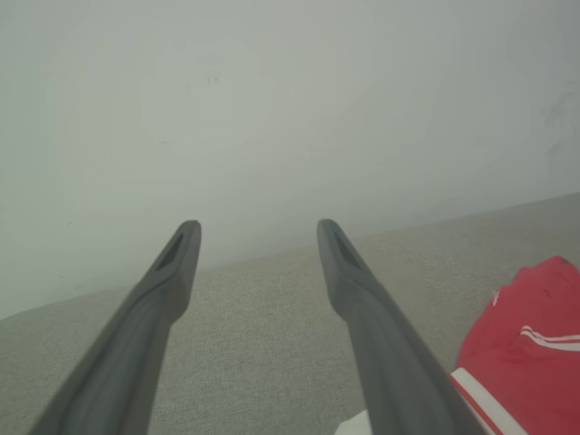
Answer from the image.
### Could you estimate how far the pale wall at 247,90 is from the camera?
49.4 cm

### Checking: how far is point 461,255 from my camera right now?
37.0 cm

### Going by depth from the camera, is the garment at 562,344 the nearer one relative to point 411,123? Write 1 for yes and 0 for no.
1

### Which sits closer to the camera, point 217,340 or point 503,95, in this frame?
point 217,340

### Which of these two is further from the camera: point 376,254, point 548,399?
point 376,254

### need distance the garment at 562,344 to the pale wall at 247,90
49.7 cm

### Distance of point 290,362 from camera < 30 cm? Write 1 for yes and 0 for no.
1

